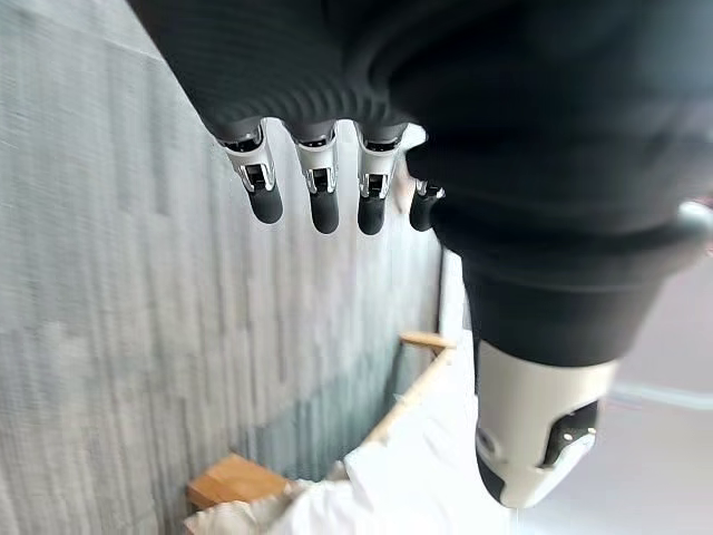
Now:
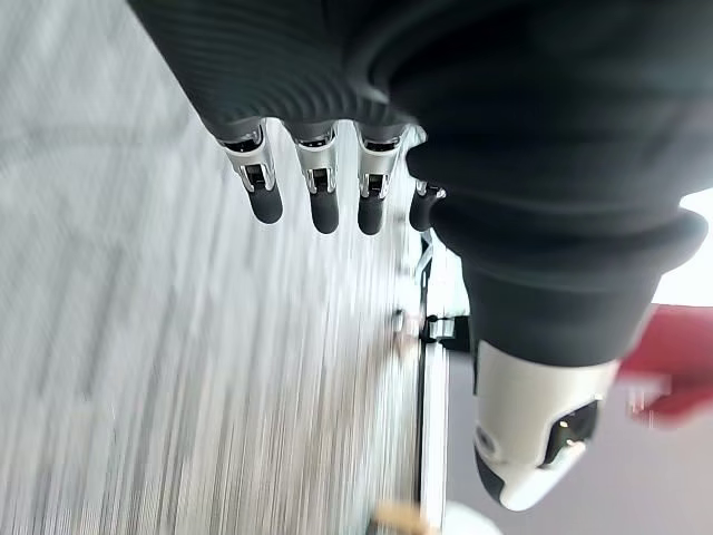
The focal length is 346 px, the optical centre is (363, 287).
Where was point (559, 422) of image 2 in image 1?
on the gripper
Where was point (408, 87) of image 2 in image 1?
on the gripper
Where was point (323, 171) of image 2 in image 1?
on the gripper
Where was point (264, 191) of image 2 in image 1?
on the gripper
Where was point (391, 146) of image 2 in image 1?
on the gripper
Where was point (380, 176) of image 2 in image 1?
on the gripper
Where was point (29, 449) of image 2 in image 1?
[137, 246]
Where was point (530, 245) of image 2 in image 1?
on the gripper
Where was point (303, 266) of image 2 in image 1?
hidden
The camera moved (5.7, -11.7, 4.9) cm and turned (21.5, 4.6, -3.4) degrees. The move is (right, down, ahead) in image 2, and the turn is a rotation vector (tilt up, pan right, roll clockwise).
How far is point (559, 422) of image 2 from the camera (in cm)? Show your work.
In image 1: it moves with the camera, so can't triangulate
Estimated depth ≈ 10.2 cm
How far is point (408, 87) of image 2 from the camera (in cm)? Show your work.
In image 1: it moves with the camera, so can't triangulate
Estimated depth ≈ 6.3 cm
